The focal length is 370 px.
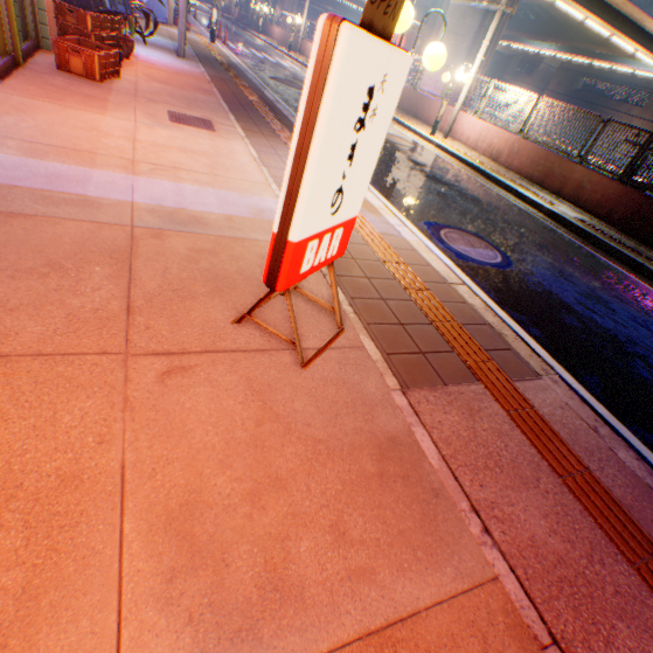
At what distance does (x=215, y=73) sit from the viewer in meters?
10.6

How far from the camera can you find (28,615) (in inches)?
45.6

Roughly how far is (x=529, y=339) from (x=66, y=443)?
162 inches

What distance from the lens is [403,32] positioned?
13.1ft

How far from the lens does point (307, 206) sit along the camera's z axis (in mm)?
1778

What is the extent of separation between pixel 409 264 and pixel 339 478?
2.83m

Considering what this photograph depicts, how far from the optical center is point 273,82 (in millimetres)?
14475

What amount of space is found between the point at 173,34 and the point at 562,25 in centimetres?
3663

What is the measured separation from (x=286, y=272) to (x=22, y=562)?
4.94ft

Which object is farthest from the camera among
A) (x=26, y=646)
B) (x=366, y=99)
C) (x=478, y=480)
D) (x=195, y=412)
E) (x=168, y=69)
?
(x=168, y=69)

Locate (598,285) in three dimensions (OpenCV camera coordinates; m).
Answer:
(4.72, -0.70, 6.34)

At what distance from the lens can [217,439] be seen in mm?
1800

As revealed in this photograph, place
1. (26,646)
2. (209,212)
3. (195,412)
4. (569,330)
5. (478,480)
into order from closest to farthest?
(26,646), (195,412), (478,480), (209,212), (569,330)

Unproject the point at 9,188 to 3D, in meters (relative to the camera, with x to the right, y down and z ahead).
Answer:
(-2.45, -1.07, 2.99)

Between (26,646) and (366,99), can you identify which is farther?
(366,99)

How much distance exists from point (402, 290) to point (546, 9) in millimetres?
43702

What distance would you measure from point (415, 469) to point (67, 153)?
4300mm

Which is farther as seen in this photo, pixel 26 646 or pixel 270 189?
pixel 270 189

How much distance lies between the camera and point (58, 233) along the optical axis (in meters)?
2.73

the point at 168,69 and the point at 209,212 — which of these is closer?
the point at 209,212

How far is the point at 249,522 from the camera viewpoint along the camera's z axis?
1.54 m

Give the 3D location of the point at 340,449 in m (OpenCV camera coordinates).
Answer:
(0.08, 0.65, 1.95)

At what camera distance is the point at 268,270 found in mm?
2002
